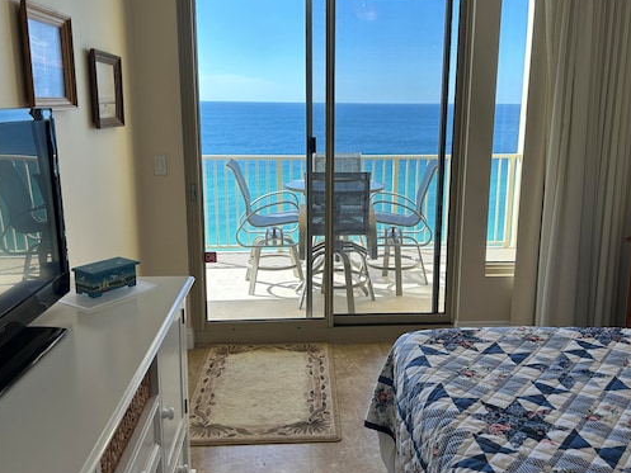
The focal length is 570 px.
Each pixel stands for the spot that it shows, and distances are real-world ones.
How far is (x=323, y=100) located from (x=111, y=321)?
82.3 inches

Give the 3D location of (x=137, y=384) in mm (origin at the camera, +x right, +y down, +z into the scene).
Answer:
(-403, 337, 1310)

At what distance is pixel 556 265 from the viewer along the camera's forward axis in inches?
128

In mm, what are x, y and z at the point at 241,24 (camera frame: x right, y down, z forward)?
(-419, -1212, 3228)

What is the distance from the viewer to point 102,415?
113 centimetres

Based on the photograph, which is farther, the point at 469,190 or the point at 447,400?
the point at 469,190

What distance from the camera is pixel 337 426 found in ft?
8.62

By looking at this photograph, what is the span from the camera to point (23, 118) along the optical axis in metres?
1.43

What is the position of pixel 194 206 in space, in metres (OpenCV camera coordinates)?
(-0.71, -0.18, 3.36)

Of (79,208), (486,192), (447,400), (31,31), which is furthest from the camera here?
(486,192)

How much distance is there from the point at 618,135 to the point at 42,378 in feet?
10.0

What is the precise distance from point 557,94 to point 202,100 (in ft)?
6.58

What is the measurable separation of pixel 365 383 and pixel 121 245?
4.78 ft

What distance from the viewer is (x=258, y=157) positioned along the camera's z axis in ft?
11.3

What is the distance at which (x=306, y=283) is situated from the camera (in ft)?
11.8

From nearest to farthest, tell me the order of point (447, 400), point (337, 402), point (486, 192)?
point (447, 400)
point (337, 402)
point (486, 192)

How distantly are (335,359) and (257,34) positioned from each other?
6.35ft

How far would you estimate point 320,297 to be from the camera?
3623mm

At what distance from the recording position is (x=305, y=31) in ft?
10.6

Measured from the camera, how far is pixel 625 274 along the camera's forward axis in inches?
129

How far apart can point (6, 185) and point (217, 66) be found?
6.94ft

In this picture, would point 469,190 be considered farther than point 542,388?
Yes

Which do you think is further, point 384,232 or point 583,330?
point 384,232
